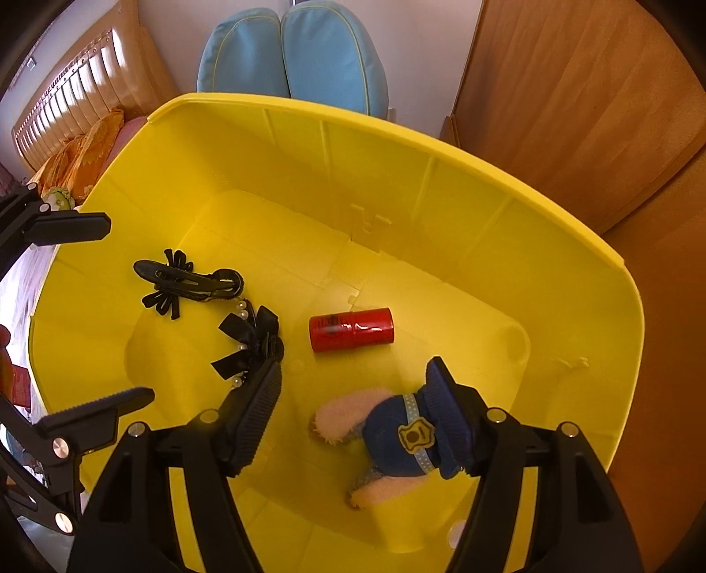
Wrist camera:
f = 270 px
Looking at this photo, is pixel (190, 312) or the stuffed toy farther from where the picture was taken? Tell me briefly. Don't guess: give skip if it isn't shown.

Pixel (190, 312) lies farther out.

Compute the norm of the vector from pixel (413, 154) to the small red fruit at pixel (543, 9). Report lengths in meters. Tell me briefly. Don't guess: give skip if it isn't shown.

skip

